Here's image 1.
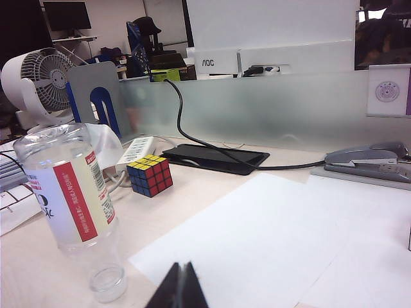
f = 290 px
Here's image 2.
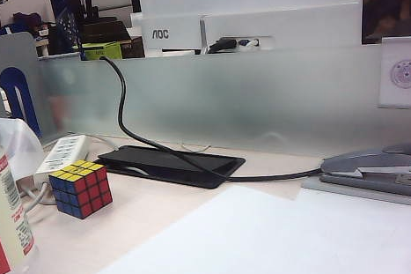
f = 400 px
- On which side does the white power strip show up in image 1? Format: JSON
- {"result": "left"}
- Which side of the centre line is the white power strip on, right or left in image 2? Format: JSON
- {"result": "left"}
